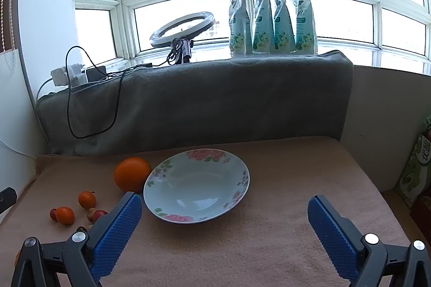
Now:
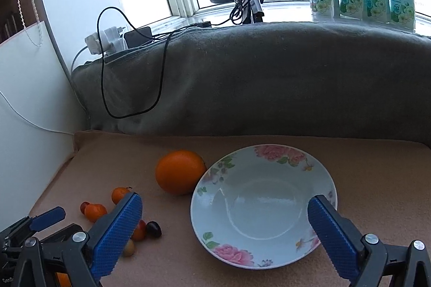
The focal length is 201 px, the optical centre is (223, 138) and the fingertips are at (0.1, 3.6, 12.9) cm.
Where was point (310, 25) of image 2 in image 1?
[221, 62]
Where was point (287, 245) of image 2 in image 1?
[217, 208]
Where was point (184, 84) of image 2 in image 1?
[133, 110]
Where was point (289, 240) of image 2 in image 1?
[219, 205]
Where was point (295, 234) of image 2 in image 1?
[222, 201]
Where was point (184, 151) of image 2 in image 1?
[135, 157]
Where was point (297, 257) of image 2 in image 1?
[224, 211]
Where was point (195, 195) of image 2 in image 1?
[146, 187]
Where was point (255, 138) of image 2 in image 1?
[186, 148]
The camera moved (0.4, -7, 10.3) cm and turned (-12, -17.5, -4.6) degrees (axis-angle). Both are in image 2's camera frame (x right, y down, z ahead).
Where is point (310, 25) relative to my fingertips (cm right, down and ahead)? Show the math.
In image 1: (221, 62)
Lens distortion: too large to triangulate
Depth ≈ 20.6 cm
Right of the camera ≈ 10.9 cm
Down from the camera ≈ -14.1 cm
Offset = (right, down, depth) − fingertips = (10.9, -14.1, 20.6) − (0.1, 3.6, 12.9) = (10.8, -17.7, 7.7) cm
Between the fingers? no
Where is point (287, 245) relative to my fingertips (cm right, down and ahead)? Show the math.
In image 1: (217, 208)
Lens distortion: too large to triangulate
Depth ≈ 18.6 cm
Right of the camera ≈ 6.9 cm
Down from the camera ≈ 11.6 cm
Offset = (right, down, depth) − fingertips = (6.9, 11.6, 18.6) − (0.1, 3.6, 12.9) = (6.8, 8.0, 5.7) cm
Between the fingers? no
